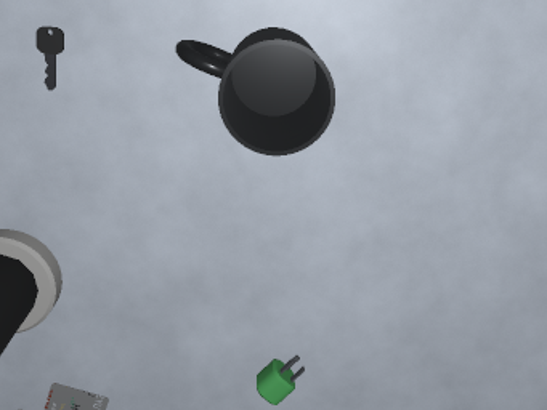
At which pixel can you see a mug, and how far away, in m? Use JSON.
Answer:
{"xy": [268, 88], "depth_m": 0.484}

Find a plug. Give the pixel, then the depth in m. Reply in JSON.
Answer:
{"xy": [278, 380], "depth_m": 0.543}

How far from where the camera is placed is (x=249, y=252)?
53.5cm

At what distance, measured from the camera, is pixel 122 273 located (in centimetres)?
54.0

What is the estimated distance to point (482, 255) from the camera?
21.26 inches

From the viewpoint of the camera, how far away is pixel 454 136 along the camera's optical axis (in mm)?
504

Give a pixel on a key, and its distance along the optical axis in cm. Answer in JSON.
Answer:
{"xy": [50, 52], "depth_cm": 47.2}

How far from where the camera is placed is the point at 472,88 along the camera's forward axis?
49.1cm

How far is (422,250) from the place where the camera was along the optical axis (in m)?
0.538

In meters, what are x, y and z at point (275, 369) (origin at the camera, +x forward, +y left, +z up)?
(0.550, -0.001, -0.143)

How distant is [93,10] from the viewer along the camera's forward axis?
0.465m

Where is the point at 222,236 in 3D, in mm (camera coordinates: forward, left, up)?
(530, 44, -26)

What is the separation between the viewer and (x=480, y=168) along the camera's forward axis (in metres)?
0.513
